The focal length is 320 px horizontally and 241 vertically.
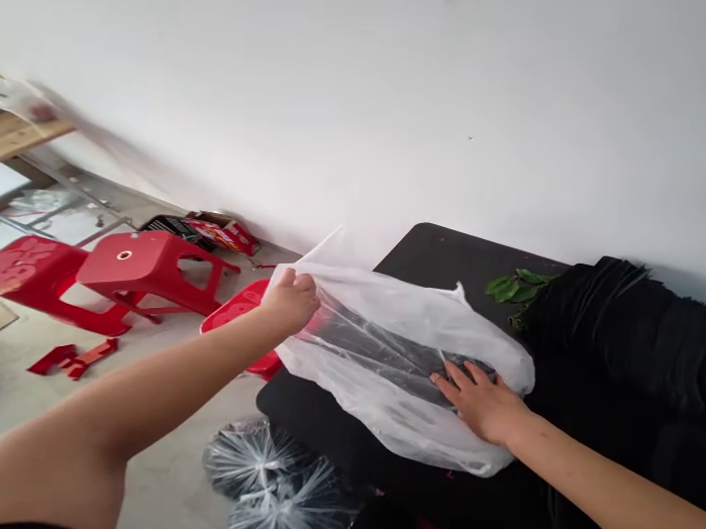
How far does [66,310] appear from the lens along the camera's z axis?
1.603 metres

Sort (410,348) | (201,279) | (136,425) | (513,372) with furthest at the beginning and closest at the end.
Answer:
(201,279), (410,348), (513,372), (136,425)

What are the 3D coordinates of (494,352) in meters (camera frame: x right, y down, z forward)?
(0.198, 0.164, 0.436)

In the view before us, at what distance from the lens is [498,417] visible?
1.254ft

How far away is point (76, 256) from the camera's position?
128.2 centimetres

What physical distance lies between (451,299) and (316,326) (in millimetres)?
245

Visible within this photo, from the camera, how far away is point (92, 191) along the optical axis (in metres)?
2.223

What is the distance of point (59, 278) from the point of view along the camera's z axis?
1339 millimetres

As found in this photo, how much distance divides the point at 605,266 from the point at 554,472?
410 millimetres

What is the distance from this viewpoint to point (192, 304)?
4.009ft

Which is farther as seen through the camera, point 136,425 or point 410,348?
point 410,348

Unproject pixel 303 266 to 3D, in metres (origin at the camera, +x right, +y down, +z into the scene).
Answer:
(-0.078, 0.003, 0.517)

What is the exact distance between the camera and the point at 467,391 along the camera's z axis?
1.507 feet

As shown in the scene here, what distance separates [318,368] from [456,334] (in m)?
0.196

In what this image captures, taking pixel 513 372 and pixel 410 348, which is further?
pixel 410 348

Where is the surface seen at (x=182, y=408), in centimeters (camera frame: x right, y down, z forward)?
(-14.1, 15.9, 27.4)

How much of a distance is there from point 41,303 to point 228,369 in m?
1.671

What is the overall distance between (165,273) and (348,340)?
0.961m

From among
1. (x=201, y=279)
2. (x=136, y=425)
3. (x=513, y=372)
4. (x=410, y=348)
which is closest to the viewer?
(x=136, y=425)

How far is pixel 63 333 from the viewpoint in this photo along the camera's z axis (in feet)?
5.291

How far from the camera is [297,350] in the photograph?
1.427ft

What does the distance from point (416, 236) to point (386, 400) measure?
0.450m

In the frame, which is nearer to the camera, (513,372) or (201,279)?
(513,372)
